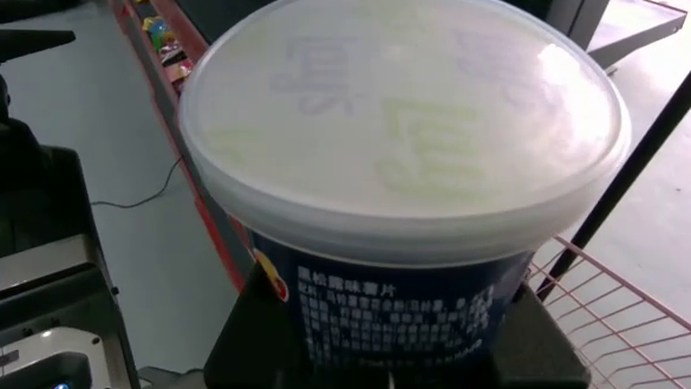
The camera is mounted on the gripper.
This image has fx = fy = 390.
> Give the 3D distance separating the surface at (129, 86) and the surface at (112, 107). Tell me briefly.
That's roughly 16 cm.
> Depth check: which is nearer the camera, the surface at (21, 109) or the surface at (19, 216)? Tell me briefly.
The surface at (19, 216) is closer.
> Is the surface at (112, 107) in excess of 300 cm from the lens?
no
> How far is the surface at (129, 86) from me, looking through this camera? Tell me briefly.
Roughly 198 cm from the viewpoint.
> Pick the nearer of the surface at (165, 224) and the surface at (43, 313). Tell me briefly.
The surface at (43, 313) is closer.
